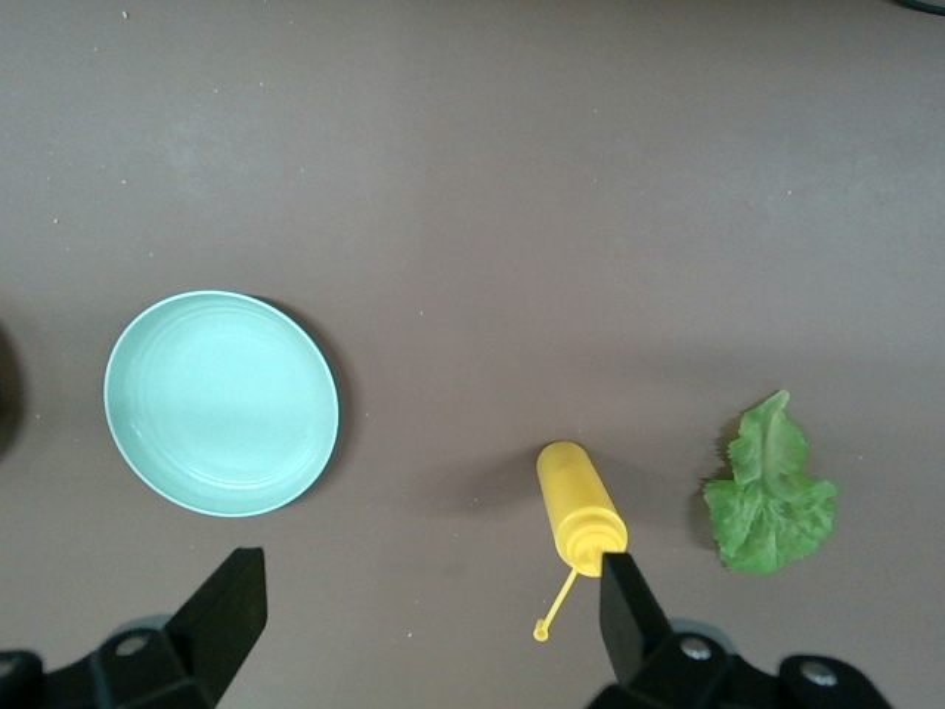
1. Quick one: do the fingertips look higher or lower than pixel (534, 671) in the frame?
higher
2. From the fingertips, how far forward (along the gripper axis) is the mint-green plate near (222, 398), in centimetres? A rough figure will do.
34 cm
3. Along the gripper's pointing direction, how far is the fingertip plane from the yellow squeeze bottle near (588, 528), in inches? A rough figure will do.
8 in
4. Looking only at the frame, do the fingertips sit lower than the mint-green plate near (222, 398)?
yes
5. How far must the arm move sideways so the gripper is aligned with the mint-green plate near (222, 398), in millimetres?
208 mm left
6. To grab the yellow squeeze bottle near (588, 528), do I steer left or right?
right
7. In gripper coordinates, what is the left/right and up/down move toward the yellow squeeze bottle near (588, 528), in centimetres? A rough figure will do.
9 cm right / 7 cm down
